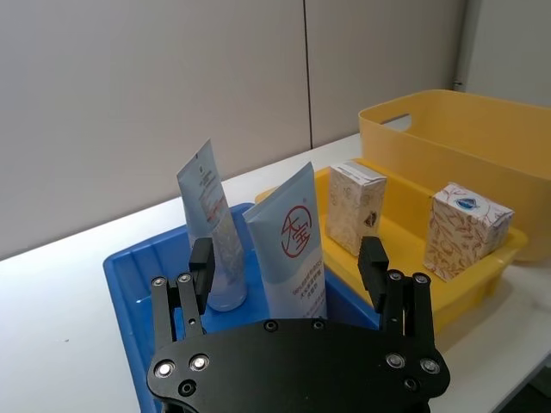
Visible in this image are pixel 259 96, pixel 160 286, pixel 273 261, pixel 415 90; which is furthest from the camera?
pixel 415 90

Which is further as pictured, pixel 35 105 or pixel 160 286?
pixel 35 105

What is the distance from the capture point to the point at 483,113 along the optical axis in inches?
20.58

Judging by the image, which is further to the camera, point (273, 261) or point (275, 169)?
point (275, 169)

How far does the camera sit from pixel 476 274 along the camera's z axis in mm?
285

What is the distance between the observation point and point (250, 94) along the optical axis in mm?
597

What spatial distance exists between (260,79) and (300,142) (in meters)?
0.16

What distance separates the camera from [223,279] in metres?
0.34

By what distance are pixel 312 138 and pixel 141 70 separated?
14.36 inches

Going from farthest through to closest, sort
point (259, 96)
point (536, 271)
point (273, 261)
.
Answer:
point (259, 96), point (536, 271), point (273, 261)

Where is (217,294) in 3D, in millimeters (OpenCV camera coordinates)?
(-59, 90, 349)

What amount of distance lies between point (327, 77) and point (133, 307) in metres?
0.54

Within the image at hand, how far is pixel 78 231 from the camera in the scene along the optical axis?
0.53m

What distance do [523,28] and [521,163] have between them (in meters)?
0.38

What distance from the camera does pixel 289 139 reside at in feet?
2.26

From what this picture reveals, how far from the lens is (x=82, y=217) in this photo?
52.6cm

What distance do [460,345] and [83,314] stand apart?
0.40m

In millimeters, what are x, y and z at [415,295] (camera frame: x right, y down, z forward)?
(57, 36, 136)

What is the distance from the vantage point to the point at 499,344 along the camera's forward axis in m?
0.30

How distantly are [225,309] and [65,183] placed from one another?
1.050 ft

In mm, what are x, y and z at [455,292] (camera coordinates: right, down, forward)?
(145, 69, 271)

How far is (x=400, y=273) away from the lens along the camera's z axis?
14.6 cm

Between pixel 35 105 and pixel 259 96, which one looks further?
pixel 259 96
